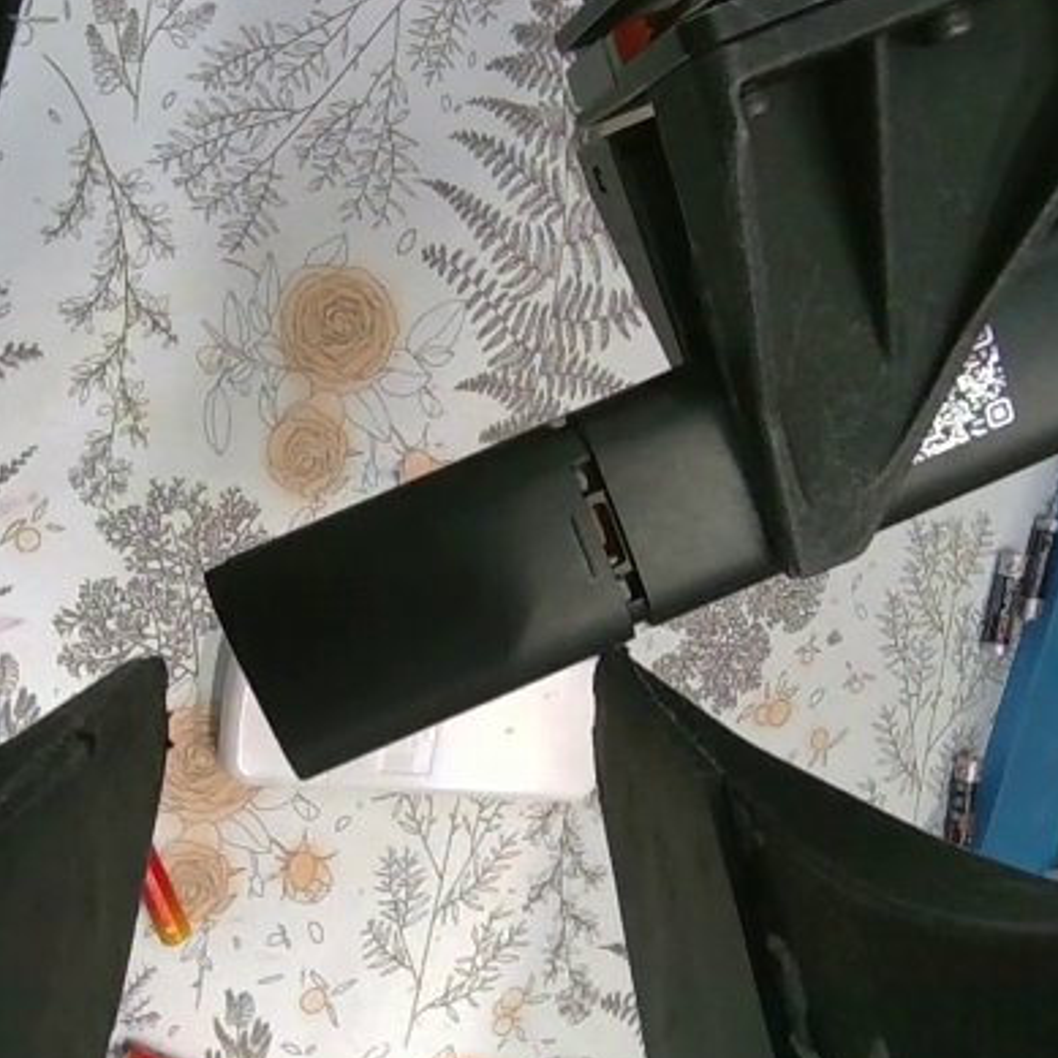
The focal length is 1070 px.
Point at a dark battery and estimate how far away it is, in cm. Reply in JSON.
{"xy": [1002, 618], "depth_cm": 43.6}
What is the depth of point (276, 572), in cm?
17.4
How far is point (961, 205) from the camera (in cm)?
15.6
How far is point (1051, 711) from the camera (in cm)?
44.5
